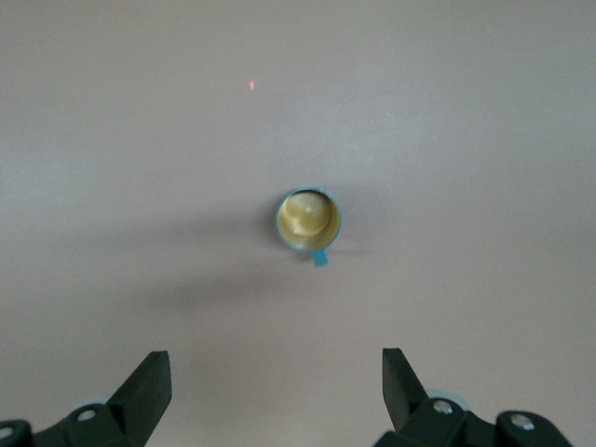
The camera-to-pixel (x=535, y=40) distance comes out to 50.6 cm.
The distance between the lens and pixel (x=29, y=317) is 56.2 cm.
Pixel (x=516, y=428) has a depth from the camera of 9.3 cm.
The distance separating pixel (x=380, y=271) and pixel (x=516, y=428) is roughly 46.5 cm.
